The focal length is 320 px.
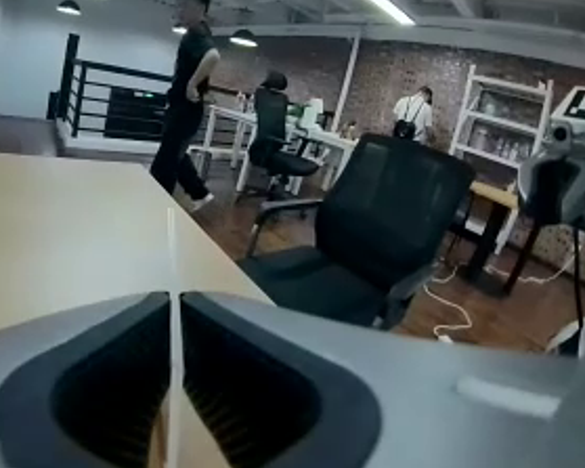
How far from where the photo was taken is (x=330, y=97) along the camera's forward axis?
15.161 feet

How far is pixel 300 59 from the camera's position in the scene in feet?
15.281

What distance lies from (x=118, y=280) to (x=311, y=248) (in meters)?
1.053

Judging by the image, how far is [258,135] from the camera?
253.1 cm

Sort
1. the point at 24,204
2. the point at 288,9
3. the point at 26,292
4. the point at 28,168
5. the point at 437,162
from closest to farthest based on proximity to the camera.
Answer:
the point at 26,292, the point at 24,204, the point at 28,168, the point at 437,162, the point at 288,9

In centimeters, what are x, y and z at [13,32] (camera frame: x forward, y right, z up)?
(256.1, -368.8, 263.3)

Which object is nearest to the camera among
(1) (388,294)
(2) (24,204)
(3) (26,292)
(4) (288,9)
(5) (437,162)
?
(3) (26,292)

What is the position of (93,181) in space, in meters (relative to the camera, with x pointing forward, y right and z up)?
(0.568, -0.405, 0.091)

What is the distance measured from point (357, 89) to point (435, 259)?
3.955 m

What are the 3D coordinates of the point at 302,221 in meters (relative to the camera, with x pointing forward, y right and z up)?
(2.973, 0.093, 0.109)

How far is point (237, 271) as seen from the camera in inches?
19.40

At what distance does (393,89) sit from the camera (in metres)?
4.228

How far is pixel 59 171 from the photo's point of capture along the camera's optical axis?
1.777 feet

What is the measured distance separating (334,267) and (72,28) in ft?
14.980

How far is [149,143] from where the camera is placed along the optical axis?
10.341 ft

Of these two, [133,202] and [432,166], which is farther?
[432,166]

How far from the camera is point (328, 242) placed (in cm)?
133.7

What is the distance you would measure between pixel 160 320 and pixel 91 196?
0.520 m

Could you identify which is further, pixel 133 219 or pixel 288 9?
pixel 288 9

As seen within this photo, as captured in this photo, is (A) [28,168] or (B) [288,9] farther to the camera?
(B) [288,9]

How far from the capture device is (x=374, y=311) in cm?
108.7

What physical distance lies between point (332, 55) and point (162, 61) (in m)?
2.588

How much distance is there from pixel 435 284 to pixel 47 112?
4.864 metres
